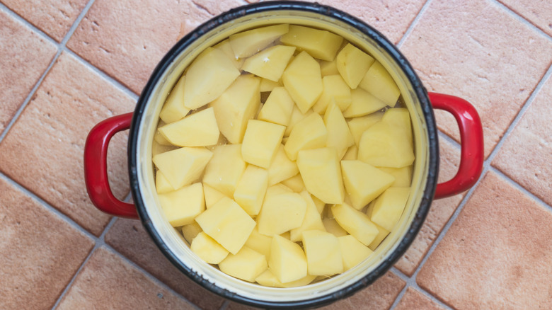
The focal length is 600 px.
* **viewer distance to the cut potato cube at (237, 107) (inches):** 19.0
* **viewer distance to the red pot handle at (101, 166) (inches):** 18.0
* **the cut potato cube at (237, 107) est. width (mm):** 34
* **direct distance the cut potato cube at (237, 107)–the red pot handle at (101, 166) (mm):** 116
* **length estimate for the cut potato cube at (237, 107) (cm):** 5.5
